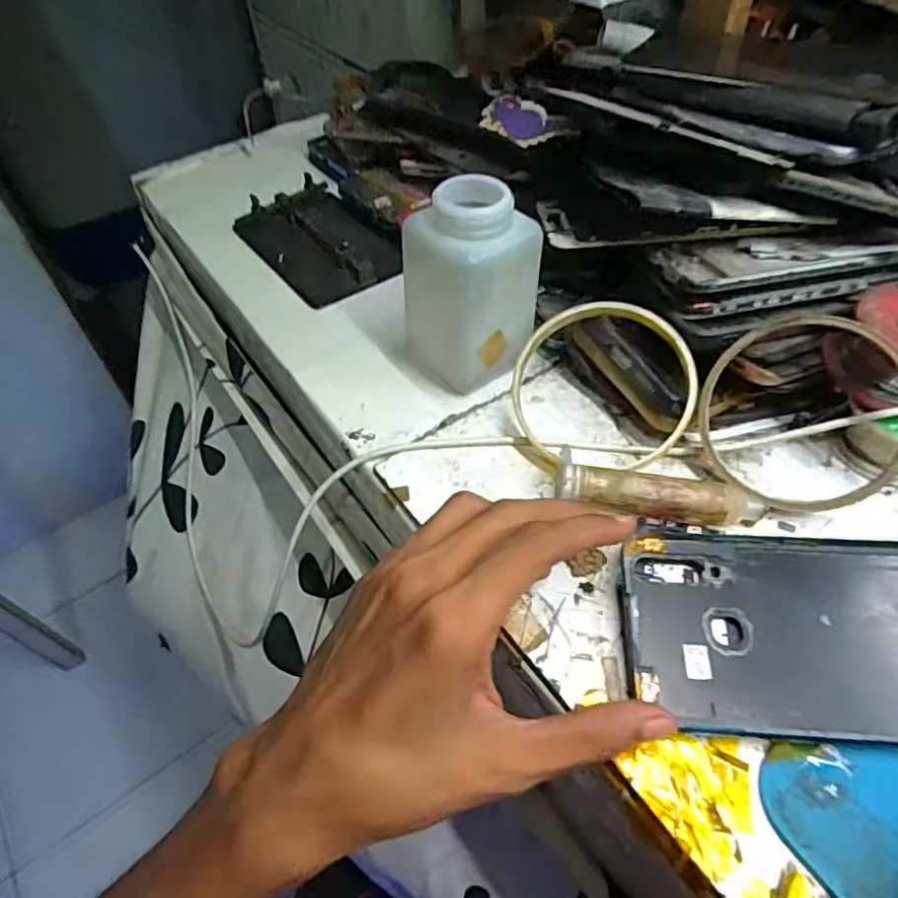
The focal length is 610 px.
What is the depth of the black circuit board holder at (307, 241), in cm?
40.5
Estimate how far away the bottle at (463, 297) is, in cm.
30.4
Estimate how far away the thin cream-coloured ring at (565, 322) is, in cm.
28.9
